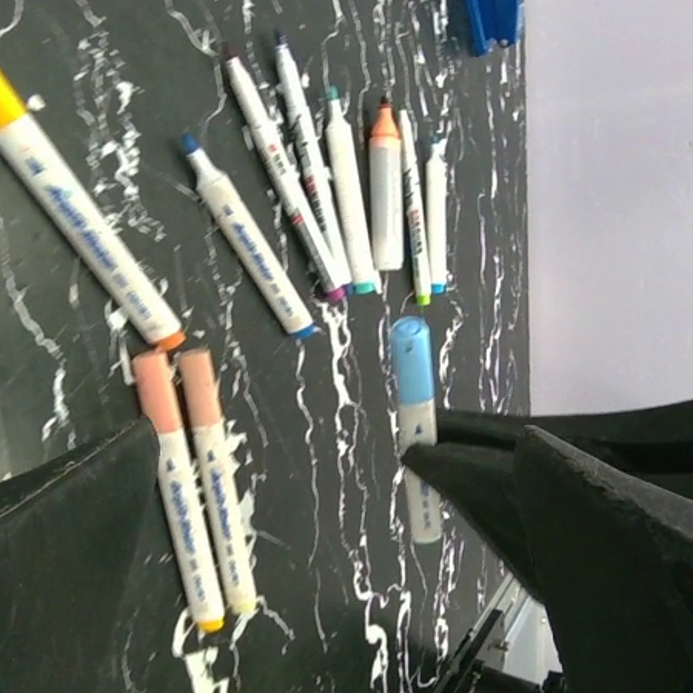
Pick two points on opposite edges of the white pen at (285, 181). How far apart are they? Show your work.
Actual size ≈ 13.2 cm
Opposite edges: (226, 46), (338, 300)
Size in pixels = sqrt((338 - 226)^2 + (300 - 46)^2) = 278 px
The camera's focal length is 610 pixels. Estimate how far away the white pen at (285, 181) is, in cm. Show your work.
Distance = focal length * actual size / size in pixels = 610 * 13.2 / 278 = 29.0 cm
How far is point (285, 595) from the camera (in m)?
0.312
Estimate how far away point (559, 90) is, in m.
0.650
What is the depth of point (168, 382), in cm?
22.7
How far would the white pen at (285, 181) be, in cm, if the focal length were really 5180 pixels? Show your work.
Distance = focal length * actual size / size in pixels = 5180 * 13.2 / 278 = 246.0 cm
